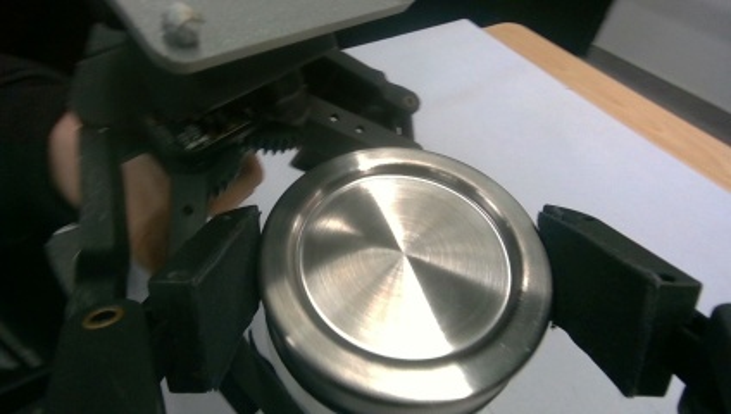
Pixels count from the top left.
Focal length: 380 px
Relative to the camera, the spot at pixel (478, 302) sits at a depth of 7.2 cm.
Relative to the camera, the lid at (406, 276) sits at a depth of 7.5 cm.
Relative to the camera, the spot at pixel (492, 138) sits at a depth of 38.0 cm.
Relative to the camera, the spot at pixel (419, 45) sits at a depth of 49.5 cm.
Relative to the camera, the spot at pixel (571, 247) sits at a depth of 7.6 cm.
